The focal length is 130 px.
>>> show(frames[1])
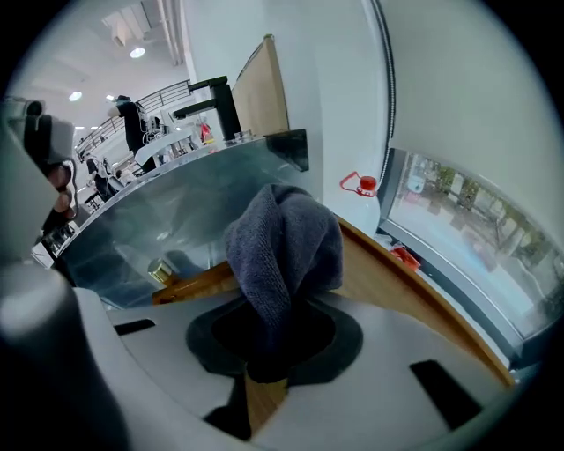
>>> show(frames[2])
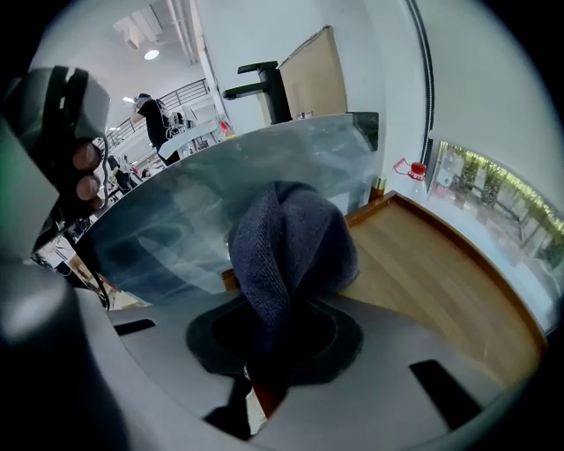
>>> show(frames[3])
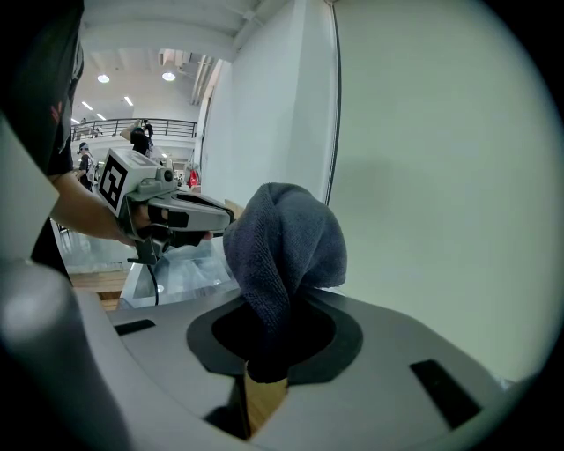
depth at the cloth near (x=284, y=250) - 8.7 cm
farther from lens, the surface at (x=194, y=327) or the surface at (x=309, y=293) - the surface at (x=309, y=293)
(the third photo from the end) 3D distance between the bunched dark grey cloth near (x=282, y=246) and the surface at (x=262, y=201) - 3.7 cm
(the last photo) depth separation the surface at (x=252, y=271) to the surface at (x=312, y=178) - 43.2 cm
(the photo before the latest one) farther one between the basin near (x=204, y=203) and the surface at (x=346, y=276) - the basin near (x=204, y=203)
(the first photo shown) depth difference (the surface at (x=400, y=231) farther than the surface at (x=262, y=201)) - 32.2 cm
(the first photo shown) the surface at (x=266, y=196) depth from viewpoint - 10.2 cm
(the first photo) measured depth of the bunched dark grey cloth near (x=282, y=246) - 9.1 cm
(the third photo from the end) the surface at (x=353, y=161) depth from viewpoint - 24.7 cm
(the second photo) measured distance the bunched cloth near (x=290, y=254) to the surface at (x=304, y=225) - 2.2 cm
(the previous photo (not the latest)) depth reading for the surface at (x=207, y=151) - 10.6 cm
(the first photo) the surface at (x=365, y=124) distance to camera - 21.1 cm
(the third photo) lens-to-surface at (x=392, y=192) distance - 34.7 cm
